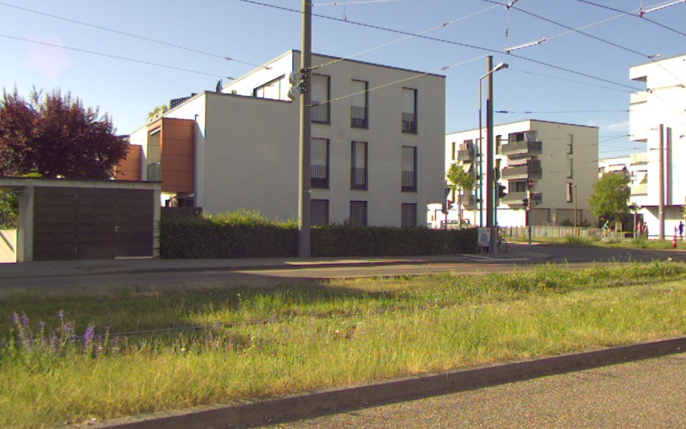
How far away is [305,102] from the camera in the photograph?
24547 millimetres

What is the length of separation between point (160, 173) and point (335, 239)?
26.6 feet

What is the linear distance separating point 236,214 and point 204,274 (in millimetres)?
8386

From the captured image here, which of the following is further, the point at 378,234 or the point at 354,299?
the point at 378,234

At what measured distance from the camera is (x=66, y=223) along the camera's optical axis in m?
20.3

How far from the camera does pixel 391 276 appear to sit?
14.8m

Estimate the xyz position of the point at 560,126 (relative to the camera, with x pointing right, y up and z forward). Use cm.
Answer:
(2670, 1042, 7884)

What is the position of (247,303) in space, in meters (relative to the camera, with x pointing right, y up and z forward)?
(-1.53, -1.36, 10.03)

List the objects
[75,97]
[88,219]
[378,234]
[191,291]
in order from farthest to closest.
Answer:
[75,97]
[378,234]
[88,219]
[191,291]

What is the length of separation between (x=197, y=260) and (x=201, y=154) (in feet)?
25.6

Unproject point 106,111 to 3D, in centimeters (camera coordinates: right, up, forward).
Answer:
(-1065, 443, 2783)

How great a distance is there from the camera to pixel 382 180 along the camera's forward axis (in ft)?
105

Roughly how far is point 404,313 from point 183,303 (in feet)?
11.6

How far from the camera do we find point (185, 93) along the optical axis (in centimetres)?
3379

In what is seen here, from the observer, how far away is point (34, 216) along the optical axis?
19779mm

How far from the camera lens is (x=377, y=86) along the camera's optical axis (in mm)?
31880

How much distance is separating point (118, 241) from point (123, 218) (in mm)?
767

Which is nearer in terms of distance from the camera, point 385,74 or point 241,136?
point 241,136

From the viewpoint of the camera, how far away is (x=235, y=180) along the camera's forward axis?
27.4 m

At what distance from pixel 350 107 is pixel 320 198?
4.65 metres

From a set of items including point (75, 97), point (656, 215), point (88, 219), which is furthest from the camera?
point (656, 215)

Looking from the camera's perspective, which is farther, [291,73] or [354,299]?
[291,73]

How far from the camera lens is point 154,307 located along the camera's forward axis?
971 cm
